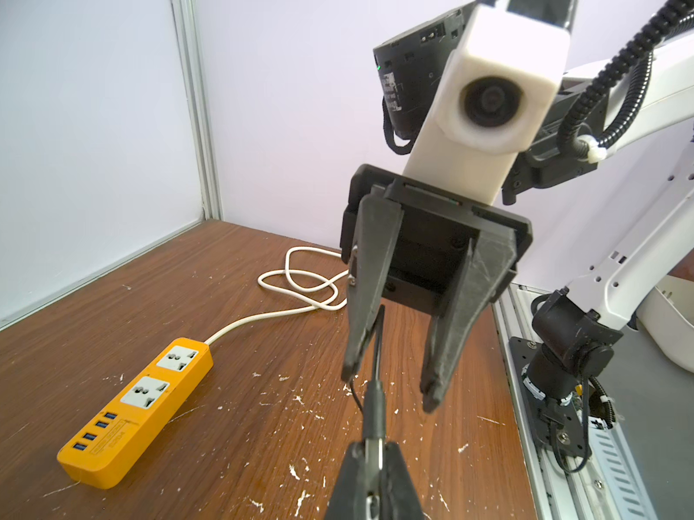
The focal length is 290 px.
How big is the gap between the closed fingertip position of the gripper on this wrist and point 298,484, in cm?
25.7

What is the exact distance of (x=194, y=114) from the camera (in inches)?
26.88

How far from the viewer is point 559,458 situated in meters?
0.32

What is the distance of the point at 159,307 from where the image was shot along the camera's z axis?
49.1 centimetres

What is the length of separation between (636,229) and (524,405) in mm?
251

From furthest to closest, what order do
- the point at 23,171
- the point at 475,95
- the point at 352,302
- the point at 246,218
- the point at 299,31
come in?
the point at 246,218, the point at 299,31, the point at 23,171, the point at 352,302, the point at 475,95

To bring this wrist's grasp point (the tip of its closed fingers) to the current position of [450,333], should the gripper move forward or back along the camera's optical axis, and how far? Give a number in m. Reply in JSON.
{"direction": "forward", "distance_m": 0.020}

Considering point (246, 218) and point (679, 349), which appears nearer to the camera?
point (679, 349)

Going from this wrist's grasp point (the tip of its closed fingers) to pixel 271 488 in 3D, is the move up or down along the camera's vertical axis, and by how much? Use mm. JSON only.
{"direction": "down", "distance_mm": 157}

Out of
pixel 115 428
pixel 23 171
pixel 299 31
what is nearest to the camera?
pixel 115 428

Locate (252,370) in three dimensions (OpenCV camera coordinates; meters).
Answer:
(-0.127, 0.142, 0.400)

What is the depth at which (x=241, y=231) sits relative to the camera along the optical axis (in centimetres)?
74.1

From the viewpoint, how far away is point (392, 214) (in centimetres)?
13.9

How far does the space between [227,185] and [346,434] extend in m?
0.62

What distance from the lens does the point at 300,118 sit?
0.63m

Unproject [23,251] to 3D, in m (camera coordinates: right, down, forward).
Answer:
(-0.460, -0.011, 0.456)

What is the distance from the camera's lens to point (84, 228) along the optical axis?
20.84 inches

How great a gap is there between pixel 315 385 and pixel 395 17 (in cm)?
57.0

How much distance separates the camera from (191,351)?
1.249 feet

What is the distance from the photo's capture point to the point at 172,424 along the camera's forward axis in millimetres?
332

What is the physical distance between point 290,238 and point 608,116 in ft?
2.03

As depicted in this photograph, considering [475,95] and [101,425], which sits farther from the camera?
[101,425]

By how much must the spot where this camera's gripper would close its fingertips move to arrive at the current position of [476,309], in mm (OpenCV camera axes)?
(47, -38, 26)

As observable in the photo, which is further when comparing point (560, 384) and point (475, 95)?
point (560, 384)

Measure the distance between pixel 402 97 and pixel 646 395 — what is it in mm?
577

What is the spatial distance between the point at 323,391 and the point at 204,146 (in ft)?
1.97

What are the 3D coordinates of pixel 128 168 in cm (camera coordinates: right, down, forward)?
(-39.8, -15.4, 58.2)
